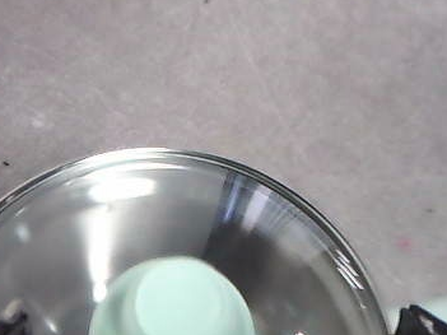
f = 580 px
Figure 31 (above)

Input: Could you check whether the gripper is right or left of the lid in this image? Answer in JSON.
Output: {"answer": "right"}
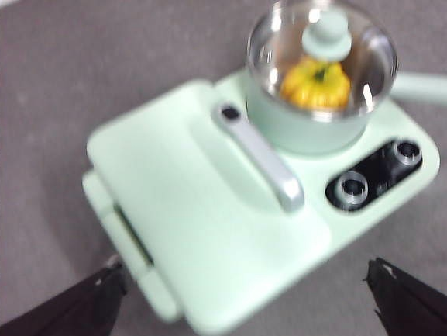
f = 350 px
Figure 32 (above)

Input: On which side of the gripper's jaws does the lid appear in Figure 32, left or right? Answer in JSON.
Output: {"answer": "right"}
